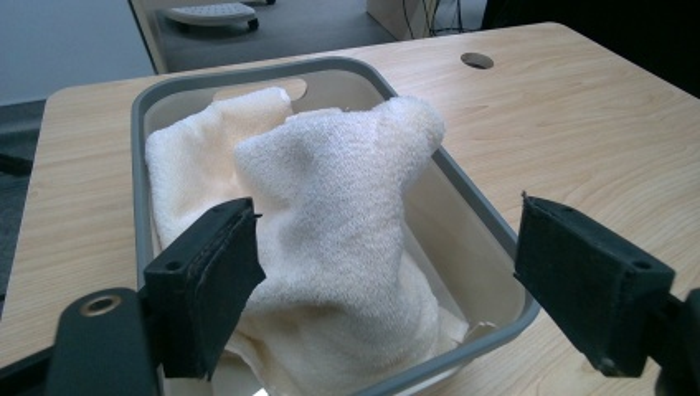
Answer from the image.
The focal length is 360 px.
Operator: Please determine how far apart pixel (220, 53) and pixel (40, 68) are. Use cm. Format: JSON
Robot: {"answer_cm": 67}
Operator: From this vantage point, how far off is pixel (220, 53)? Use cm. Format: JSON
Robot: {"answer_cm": 164}
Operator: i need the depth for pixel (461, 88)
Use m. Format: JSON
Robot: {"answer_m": 0.47}
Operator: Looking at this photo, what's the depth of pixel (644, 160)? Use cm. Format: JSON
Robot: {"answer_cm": 40}
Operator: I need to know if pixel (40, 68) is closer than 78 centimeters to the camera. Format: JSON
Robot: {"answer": false}
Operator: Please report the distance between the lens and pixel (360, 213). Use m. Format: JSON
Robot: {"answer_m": 0.15}
